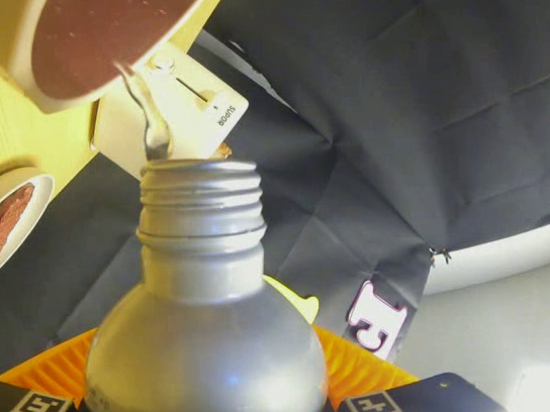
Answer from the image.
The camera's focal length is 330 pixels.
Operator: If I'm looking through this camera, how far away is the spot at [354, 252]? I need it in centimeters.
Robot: From the viewpoint of this photo, the spot at [354, 252] is 108.3 centimetres away.
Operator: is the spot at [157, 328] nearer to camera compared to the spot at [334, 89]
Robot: yes
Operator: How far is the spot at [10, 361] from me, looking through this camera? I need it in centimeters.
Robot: The spot at [10, 361] appears at a camera distance of 41.5 centimetres.
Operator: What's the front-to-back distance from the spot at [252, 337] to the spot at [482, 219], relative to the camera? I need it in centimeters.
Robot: How much farther the spot at [482, 219] is than the spot at [252, 337] from the camera: 116.0 centimetres.
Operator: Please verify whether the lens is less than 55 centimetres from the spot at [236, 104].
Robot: yes
